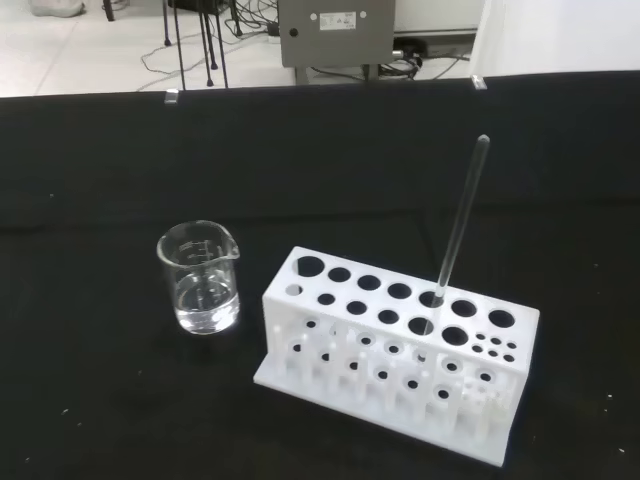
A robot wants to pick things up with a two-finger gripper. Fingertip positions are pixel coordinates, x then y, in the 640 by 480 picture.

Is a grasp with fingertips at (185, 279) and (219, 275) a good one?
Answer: No

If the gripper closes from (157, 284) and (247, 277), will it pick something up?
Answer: Yes

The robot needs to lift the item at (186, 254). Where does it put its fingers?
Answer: [[152, 273], [245, 254]]

